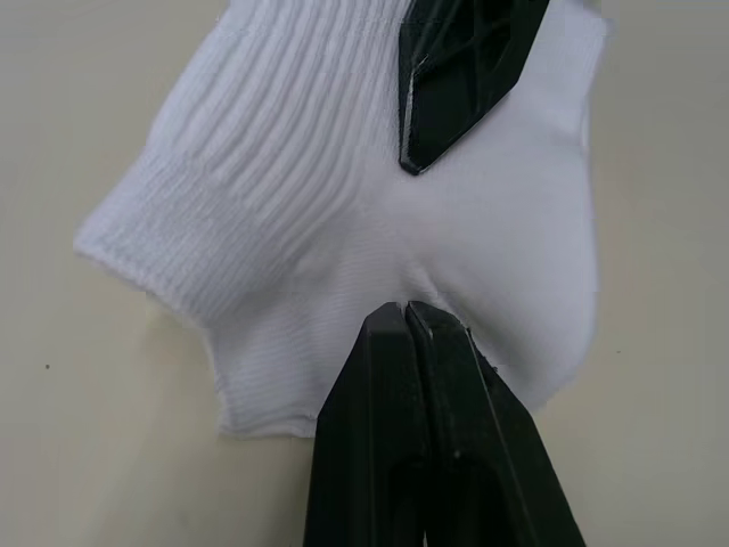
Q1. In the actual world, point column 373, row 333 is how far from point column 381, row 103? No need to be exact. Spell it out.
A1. two inches

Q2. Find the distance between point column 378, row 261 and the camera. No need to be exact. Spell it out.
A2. four inches

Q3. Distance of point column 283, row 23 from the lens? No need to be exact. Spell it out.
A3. three inches

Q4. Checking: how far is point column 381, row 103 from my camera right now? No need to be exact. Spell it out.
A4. four inches

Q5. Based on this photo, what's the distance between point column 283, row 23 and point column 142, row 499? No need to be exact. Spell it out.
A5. four inches

